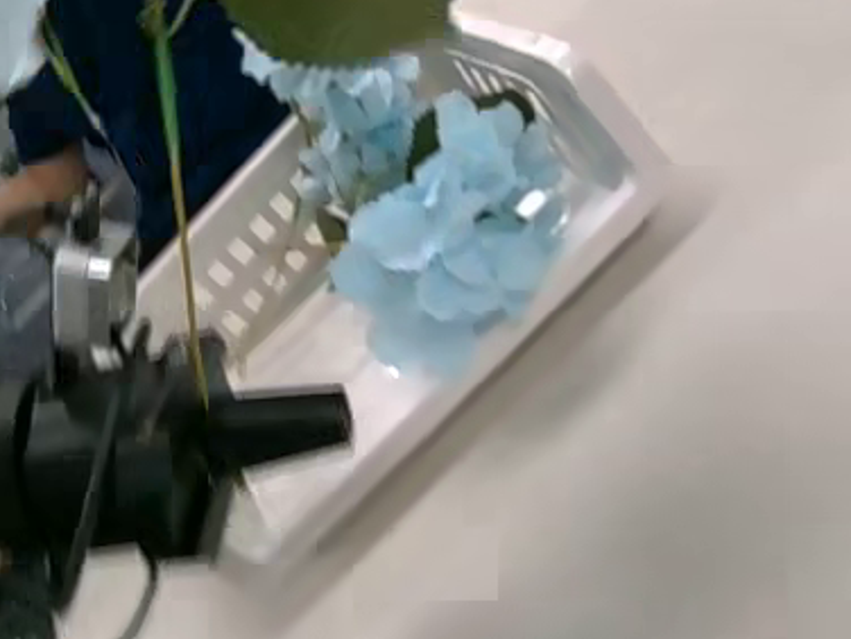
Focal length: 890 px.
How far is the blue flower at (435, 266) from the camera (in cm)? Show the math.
Physical span ≈ 16.9 cm
Edges: (373, 350), (540, 127)
Apparent span = √((540 − 373)² + (350 − 127)²) = 279 px
Distance from the camera = focal length × physical span ÷ apparent span = 890 × 16.9 ÷ 279 = 53.9 cm
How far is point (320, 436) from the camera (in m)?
0.37
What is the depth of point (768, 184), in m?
0.50
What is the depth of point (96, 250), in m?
0.35
